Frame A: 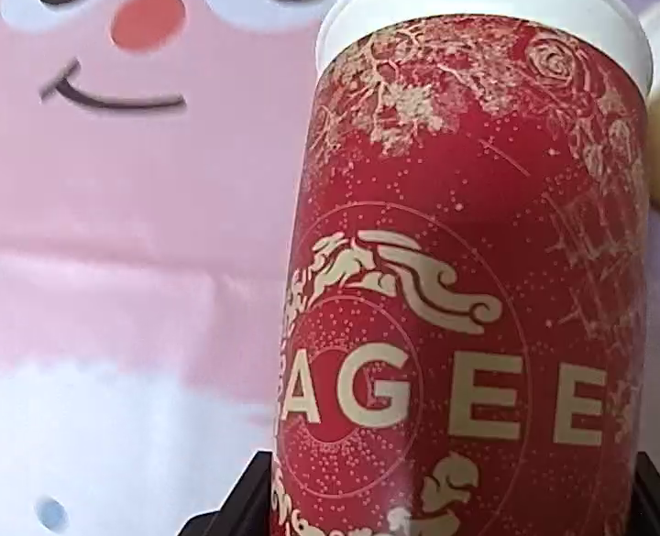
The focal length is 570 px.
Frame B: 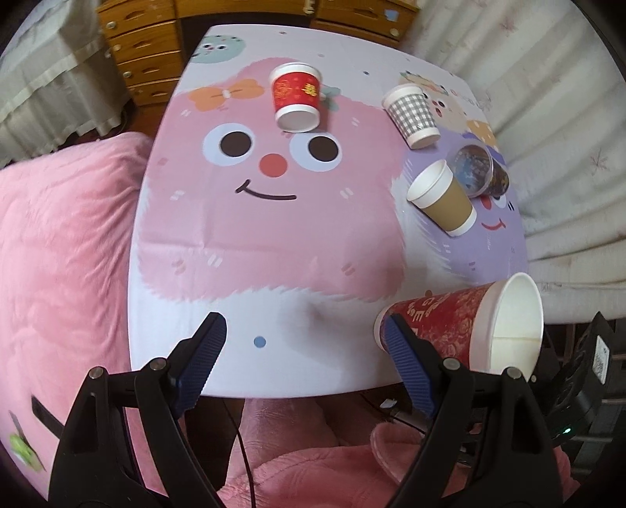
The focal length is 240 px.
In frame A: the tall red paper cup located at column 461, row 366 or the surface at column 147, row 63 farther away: the surface at column 147, row 63
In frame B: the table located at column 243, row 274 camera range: 264 mm
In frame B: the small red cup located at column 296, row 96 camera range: 259 mm
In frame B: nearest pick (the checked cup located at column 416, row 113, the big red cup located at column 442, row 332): the big red cup
